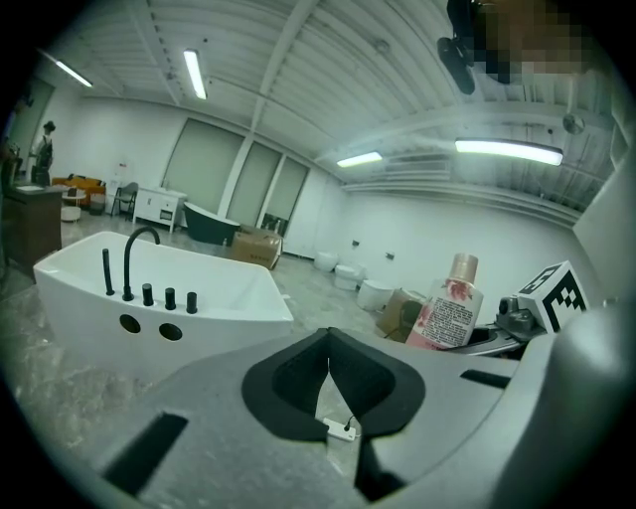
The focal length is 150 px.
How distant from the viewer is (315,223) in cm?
461.0

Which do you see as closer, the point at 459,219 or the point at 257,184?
the point at 459,219

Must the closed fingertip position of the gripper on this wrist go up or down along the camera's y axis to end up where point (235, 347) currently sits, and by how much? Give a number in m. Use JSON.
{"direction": "down", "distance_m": 0.434}

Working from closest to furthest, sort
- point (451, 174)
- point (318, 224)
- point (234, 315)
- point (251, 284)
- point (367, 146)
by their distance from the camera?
point (234, 315) → point (251, 284) → point (451, 174) → point (367, 146) → point (318, 224)

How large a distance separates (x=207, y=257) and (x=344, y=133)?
304.3 centimetres

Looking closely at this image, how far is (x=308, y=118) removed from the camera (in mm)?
2221

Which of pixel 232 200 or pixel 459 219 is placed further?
pixel 232 200

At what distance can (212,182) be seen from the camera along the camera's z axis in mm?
3044

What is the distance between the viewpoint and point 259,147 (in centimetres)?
332.9

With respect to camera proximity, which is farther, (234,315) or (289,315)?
(289,315)

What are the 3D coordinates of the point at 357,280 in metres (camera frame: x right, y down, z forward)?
(0.834, 0.632, 3.498)

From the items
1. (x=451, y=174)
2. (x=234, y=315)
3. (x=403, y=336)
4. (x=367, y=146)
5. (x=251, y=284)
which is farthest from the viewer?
(x=367, y=146)

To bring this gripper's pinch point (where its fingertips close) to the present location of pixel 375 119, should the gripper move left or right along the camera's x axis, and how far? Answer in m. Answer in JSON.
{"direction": "right", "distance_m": 0.816}

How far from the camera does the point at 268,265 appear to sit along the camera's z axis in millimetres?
2772

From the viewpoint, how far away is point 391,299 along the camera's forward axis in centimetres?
219.3

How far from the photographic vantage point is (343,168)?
12.664 ft

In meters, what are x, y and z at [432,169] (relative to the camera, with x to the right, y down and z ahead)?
(2.086, -1.607, 2.240)

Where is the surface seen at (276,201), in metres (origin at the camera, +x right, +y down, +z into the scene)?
(-1.267, -1.483, 3.965)

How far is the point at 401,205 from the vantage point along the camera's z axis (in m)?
3.196

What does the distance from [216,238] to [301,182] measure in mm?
2746

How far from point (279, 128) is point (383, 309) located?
4.669 m

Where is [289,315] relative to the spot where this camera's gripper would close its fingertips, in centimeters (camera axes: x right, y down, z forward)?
(-19.2, 29.5, 69.7)

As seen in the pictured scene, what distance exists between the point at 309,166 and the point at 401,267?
3.670 m

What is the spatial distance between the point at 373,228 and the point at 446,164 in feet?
7.331

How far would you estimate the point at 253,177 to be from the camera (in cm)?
351.5

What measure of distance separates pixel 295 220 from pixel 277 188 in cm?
103.7

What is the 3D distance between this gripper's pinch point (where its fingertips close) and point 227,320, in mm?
701
